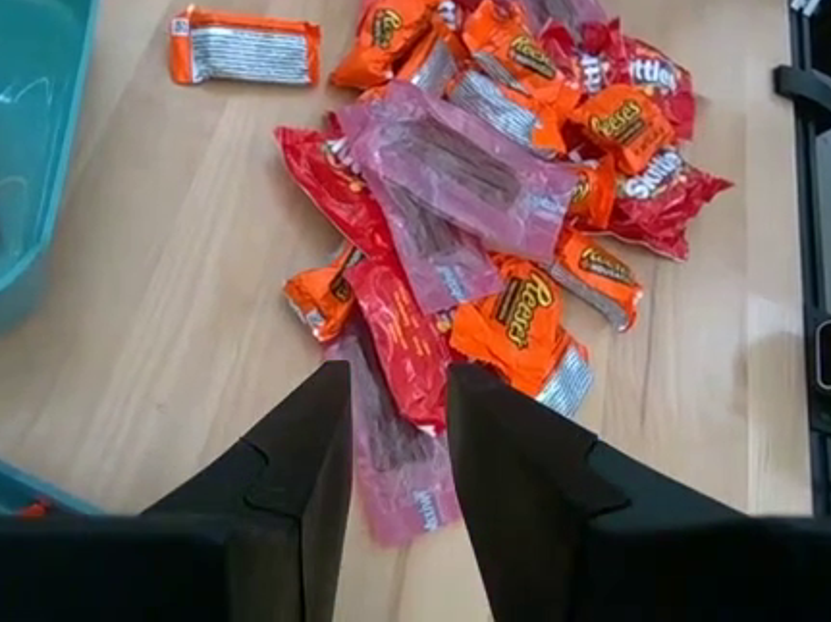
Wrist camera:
1. If the image were flipped left-to-right, on which side of the orange candy at pixel (623, 122) would the pink wrapper at pixel (434, 151) be, right or left?
[A] left [B] right
[B] right
2. If an object sitting exactly at the photo's centre swapped places with the orange wrapper at pixel (238, 47), which way would the orange wrapper at pixel (238, 47) move, left or right?
[A] right [B] left
[A] right
3. If I tell you to grab whichever is farther left in the image, which do you take, the orange wrapper at pixel (238, 47) or the orange candy at pixel (623, 122)?
[A] the orange wrapper [B] the orange candy
[A] the orange wrapper
4. If pixel rows were numbered from the bottom of the photo upward, which of the orange wrapper at pixel (238, 47) or the pink wrapper at pixel (434, 151) would sit on a lower-numbered row?
[A] the pink wrapper [B] the orange wrapper
[A] the pink wrapper
